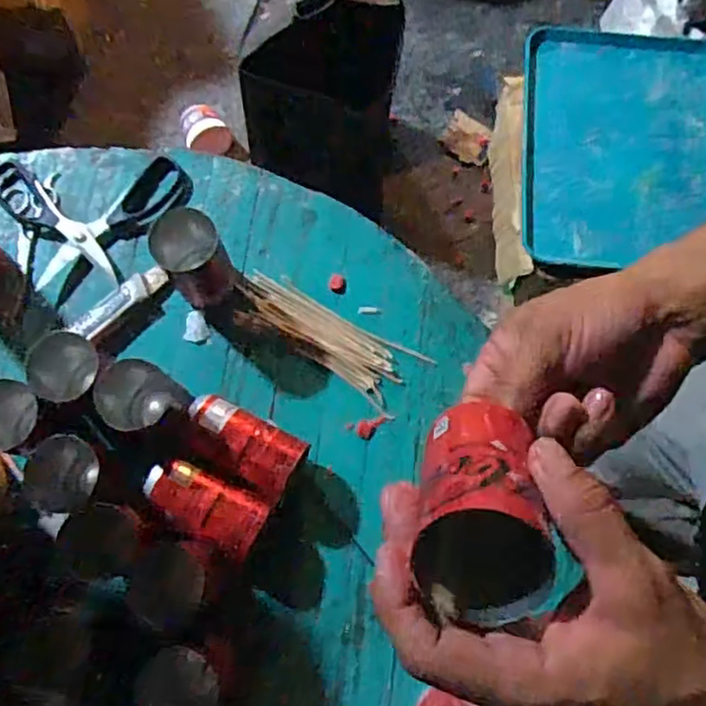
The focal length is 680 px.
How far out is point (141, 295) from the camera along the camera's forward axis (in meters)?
0.593

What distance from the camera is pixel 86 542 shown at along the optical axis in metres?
0.501

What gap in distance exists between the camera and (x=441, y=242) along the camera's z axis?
4.776 feet

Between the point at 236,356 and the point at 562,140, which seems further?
the point at 562,140

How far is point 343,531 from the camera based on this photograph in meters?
0.554

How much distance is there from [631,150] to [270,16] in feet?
2.164

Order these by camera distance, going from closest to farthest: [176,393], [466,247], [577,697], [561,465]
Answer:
[577,697] → [561,465] → [176,393] → [466,247]

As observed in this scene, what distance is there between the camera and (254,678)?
512mm

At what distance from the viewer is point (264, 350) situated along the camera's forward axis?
593mm

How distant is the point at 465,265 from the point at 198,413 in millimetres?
1021

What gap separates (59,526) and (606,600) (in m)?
0.395

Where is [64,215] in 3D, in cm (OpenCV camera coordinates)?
(-26.3, -12.5, 61.7)

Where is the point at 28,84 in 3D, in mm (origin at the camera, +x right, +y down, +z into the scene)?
(-641, -531, 1342)

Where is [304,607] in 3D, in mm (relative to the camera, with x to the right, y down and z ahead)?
(-39, 203, 536)

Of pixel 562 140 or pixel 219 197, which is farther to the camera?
pixel 562 140

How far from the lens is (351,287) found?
60.3cm

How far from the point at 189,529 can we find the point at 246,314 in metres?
0.191

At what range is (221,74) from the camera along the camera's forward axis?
5.023ft

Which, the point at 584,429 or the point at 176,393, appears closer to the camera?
the point at 584,429

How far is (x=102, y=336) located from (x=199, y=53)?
45.29 inches

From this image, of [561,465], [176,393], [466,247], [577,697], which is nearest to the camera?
[577,697]

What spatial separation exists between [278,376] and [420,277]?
0.153 meters

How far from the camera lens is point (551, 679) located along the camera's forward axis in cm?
24.0
